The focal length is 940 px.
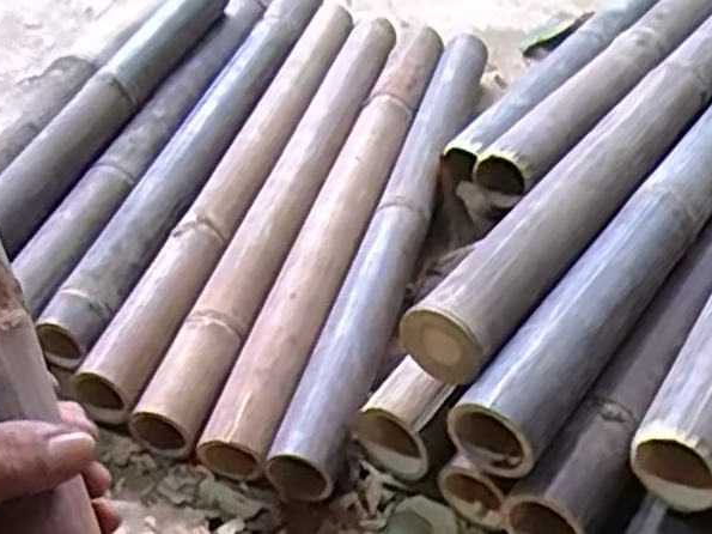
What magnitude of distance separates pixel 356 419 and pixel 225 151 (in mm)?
353

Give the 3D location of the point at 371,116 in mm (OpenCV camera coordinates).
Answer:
(17, -160, 1001)

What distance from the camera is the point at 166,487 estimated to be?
2.293 feet

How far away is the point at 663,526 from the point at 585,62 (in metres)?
0.58

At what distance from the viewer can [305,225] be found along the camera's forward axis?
86.3 cm

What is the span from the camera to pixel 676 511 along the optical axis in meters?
0.63

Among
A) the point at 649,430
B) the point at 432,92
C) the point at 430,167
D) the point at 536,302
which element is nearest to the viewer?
the point at 649,430

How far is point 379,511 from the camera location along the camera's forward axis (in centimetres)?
70.0

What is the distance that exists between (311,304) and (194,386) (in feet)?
0.42

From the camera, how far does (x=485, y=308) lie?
25.34 inches

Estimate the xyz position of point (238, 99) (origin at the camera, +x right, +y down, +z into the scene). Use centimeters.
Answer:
(-12.7, -18.0, 100.9)

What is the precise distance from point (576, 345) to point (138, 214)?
420mm

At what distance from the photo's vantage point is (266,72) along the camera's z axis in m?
1.06

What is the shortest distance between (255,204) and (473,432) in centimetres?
35.2

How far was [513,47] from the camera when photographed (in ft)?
4.03

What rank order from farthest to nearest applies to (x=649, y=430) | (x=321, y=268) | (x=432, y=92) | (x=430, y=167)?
(x=432, y=92), (x=430, y=167), (x=321, y=268), (x=649, y=430)

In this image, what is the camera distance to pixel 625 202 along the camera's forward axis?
78.6cm

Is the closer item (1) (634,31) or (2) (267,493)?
(2) (267,493)

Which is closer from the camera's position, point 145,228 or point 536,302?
point 536,302

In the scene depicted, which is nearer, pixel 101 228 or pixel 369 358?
pixel 369 358

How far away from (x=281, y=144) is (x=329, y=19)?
0.867ft

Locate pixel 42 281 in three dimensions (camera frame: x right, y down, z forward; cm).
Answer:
(-26.4, 1.3, 78.2)

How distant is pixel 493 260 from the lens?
67.6 cm
